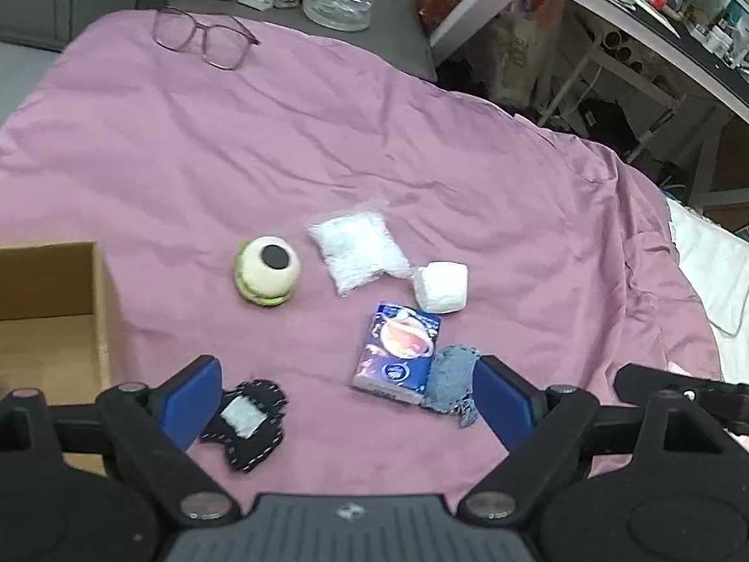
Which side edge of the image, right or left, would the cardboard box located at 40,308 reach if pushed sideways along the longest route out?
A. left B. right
B.
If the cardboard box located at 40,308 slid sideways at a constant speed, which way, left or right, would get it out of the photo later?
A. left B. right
B.
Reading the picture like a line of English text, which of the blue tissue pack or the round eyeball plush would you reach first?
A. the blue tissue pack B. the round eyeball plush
B.
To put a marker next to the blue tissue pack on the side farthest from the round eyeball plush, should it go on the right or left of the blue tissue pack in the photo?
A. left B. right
B.
